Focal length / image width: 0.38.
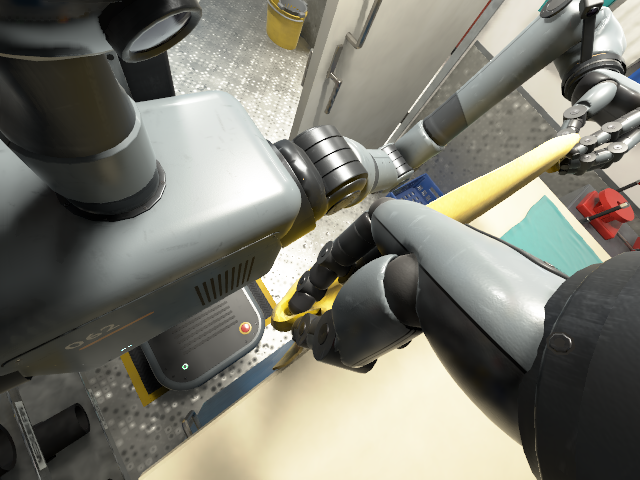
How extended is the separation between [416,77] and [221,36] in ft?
5.214

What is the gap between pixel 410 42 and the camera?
1.102 meters

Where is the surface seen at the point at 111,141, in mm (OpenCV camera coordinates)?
(-111, -52, 140)

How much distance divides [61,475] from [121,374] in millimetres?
311

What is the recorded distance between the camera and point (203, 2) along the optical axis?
7.023 ft

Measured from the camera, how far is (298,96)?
2046 millimetres

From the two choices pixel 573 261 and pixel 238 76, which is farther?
pixel 238 76

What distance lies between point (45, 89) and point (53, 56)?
0.067 m

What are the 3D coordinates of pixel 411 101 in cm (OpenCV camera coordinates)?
(58.8, -89.0, 169.3)

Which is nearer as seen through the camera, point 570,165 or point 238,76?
point 570,165

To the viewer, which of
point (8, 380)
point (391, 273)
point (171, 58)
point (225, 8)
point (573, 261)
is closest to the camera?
point (391, 273)

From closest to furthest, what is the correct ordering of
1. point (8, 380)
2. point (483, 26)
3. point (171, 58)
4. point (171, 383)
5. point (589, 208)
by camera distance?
point (8, 380)
point (171, 383)
point (589, 208)
point (483, 26)
point (171, 58)

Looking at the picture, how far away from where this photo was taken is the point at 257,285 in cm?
137.6

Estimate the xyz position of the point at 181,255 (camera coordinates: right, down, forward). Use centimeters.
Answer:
(-10.6, 1.2, 20.2)

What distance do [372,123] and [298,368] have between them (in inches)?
58.40

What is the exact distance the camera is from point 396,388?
48.7 cm

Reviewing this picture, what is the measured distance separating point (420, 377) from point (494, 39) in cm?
169.5

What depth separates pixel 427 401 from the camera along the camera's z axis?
1.626 feet

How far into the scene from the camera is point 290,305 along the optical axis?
0.173m

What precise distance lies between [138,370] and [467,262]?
139.7 centimetres

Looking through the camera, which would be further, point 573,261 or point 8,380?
point 573,261

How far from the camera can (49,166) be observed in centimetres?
13.5

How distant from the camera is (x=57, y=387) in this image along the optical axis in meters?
0.896
